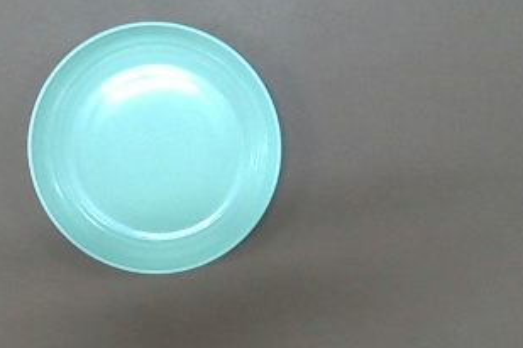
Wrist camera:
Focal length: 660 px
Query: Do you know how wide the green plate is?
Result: 19.8 centimetres
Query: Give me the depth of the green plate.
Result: 52.6 centimetres
